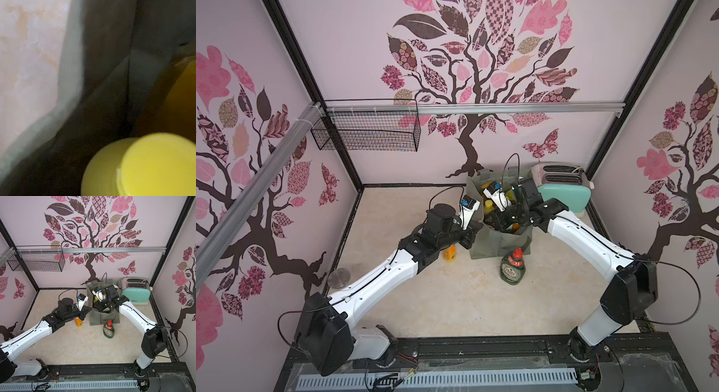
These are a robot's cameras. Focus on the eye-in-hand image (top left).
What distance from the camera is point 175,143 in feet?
0.297

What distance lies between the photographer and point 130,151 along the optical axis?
0.089 metres

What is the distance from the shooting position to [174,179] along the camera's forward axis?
8.7 centimetres

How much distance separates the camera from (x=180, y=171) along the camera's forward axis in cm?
8.8

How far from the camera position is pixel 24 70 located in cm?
38.1

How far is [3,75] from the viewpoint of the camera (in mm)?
375

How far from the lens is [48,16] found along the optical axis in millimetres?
426

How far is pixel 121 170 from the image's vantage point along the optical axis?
3.41 inches

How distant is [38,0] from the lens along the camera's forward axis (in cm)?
44.1
